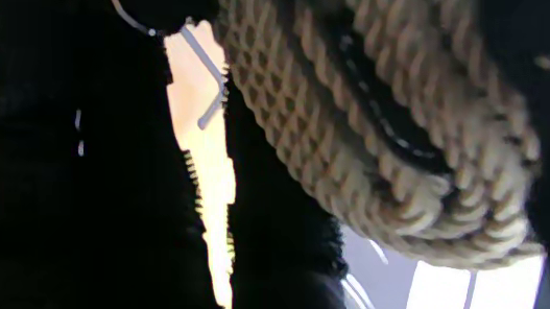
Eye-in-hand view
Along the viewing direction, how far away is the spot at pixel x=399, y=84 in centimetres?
9.6
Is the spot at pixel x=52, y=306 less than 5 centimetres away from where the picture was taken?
No
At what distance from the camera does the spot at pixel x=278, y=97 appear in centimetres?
10.4
